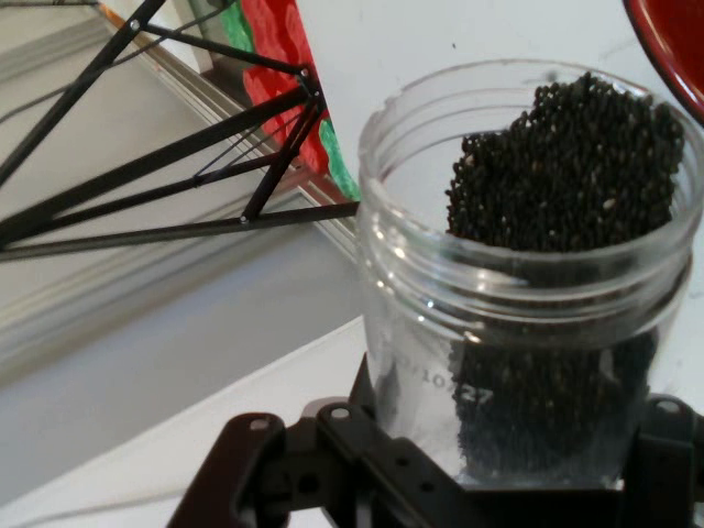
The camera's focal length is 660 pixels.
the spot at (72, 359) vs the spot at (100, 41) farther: the spot at (100, 41)
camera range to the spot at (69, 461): 0.77 metres
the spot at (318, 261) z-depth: 0.97 metres
